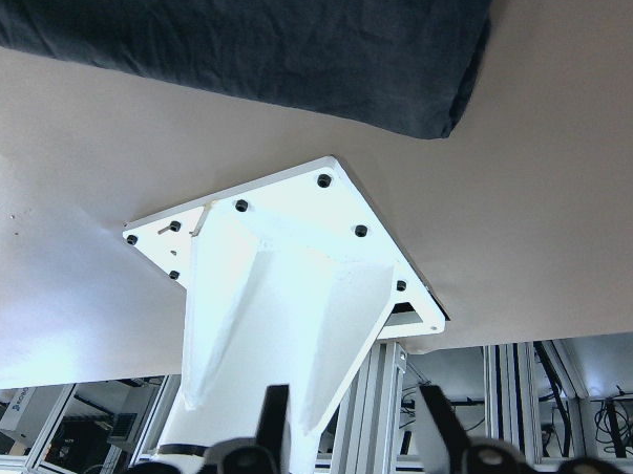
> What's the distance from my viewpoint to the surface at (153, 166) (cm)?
35.3 centimetres
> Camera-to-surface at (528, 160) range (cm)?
28.7 centimetres
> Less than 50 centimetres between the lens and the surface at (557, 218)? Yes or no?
Yes
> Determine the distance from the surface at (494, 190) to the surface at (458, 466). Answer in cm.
22.9 centimetres
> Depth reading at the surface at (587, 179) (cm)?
28.7 centimetres
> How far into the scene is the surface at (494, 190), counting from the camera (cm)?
30.6 centimetres
